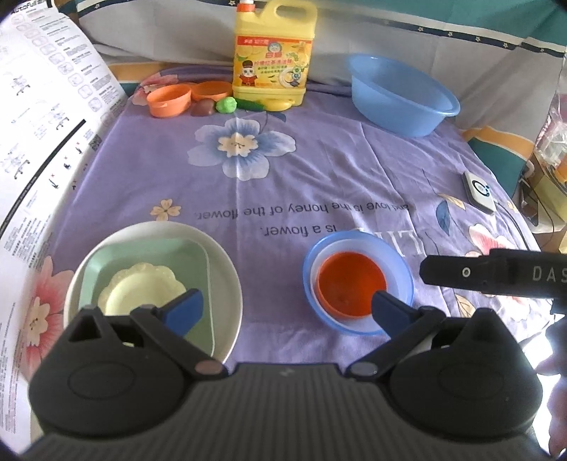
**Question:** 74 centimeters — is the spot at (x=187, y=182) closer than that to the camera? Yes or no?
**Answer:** Yes.

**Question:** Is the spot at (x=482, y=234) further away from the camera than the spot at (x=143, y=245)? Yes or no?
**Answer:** Yes.

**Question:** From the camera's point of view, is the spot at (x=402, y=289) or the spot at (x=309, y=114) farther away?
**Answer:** The spot at (x=309, y=114).

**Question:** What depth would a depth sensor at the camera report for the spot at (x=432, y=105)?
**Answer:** 52.7 centimeters.

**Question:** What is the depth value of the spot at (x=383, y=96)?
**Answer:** 42.0 centimeters.

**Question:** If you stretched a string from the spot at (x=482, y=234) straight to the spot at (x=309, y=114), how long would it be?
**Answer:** 38.9 centimeters.

